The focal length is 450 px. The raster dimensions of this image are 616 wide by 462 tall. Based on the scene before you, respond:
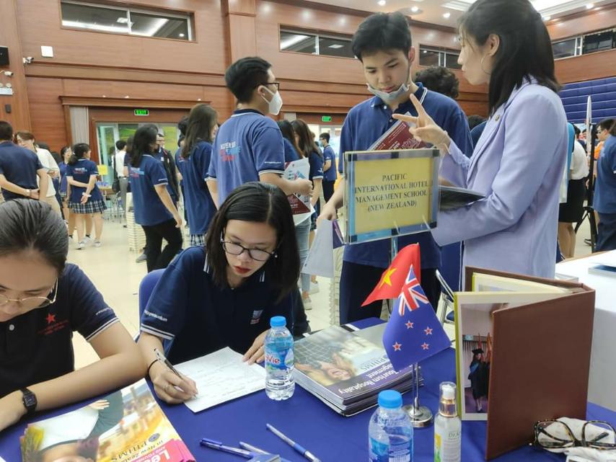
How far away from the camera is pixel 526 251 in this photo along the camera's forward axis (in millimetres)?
1079

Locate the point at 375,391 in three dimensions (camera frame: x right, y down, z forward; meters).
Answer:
(0.13, 0.31, 0.88)

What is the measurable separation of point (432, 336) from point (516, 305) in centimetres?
15

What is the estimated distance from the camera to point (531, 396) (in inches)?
29.4

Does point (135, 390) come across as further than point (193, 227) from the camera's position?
No

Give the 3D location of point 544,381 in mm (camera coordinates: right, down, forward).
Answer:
(399, 254, 756)

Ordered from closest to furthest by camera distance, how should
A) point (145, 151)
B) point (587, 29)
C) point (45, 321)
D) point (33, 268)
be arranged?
point (33, 268) < point (45, 321) < point (145, 151) < point (587, 29)

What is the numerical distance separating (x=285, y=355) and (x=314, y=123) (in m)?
9.74

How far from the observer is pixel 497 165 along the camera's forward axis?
112 cm

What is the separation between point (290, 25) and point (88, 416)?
9772 millimetres

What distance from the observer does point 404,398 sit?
91 cm

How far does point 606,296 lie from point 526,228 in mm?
470

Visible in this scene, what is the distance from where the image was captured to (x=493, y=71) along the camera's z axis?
114 cm

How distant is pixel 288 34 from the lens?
9.59 m

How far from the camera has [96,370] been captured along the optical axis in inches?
38.3

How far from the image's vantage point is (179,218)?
3578 millimetres

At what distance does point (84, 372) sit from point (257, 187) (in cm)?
58

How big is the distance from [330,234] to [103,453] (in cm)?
62

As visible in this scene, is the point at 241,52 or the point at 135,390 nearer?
the point at 135,390

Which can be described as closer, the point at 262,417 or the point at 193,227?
the point at 262,417

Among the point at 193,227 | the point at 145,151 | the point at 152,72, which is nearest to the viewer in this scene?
the point at 193,227

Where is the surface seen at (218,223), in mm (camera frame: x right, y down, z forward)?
(-235, -19, 1175)

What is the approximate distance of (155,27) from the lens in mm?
8438
